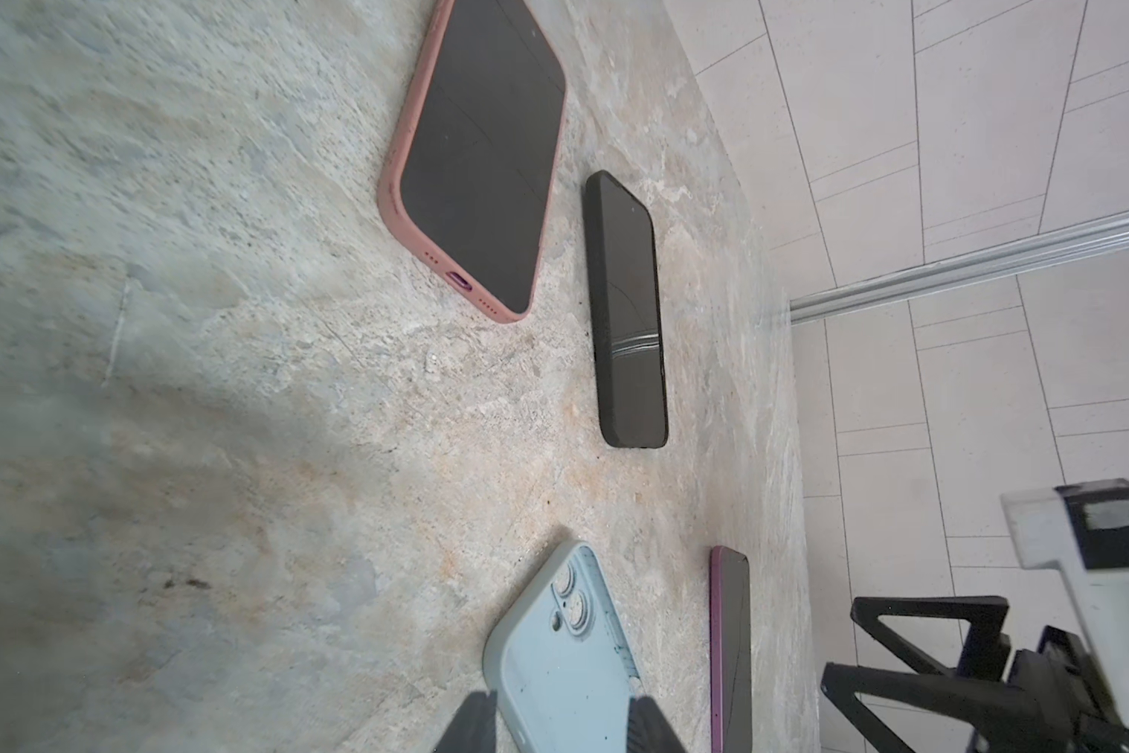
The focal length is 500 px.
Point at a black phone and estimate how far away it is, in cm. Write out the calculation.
Location: (614, 213)
Opposite edges: (615, 179), (635, 447)
Span in pixels = √((635 − 615)² + (447 − 179)²) = 269 px
Physical span ≈ 15.1 cm
Depth = focal length × physical span ÷ span in pixels = 500 × 15.1 ÷ 269 = 28.1 cm
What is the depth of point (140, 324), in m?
0.112
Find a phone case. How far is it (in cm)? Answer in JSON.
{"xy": [560, 669], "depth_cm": 21.8}
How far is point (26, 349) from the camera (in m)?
0.097
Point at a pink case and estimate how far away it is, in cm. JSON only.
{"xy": [401, 225], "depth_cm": 16.9}
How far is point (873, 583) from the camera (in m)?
0.719
